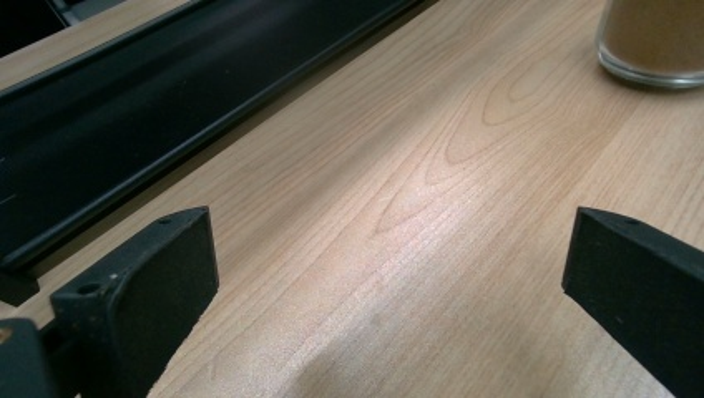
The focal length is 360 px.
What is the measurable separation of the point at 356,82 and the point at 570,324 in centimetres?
15.8

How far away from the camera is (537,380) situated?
3.67 inches

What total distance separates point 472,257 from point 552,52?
0.450 ft

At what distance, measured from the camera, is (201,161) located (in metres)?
0.183

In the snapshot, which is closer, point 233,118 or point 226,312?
point 226,312

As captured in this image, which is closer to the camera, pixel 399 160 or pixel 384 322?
pixel 384 322

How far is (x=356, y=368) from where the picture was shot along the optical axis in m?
0.106

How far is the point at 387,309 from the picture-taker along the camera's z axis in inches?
4.57

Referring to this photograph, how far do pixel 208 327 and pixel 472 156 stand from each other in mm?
122

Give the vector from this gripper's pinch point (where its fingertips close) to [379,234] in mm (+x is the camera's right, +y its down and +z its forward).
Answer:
(1, 6, 23)

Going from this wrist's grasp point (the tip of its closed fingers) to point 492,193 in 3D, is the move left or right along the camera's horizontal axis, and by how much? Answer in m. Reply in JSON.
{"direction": "right", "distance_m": 0.044}

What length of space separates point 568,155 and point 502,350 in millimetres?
85

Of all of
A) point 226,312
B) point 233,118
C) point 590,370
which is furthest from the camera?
point 233,118

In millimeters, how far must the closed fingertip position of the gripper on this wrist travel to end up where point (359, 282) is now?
25

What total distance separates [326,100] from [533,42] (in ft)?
0.398

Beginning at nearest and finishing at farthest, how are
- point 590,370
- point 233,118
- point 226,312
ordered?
point 590,370 < point 226,312 < point 233,118

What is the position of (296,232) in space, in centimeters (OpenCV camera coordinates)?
(-2.2, 1.3, 14.4)

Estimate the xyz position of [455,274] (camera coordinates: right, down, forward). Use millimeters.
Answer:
(34, 25, 119)

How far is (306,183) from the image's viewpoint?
6.37 inches

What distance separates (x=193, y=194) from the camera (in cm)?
16.8

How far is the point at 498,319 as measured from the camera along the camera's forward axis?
0.106 meters

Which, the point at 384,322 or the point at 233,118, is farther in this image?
the point at 233,118

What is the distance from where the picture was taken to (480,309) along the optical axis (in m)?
0.109

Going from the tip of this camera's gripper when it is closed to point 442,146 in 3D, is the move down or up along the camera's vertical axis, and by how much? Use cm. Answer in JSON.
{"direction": "up", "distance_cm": 3.1}

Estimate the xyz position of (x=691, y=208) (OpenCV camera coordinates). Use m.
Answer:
(0.108, 0.003, 0.114)

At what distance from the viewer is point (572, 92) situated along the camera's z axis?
6.57 inches
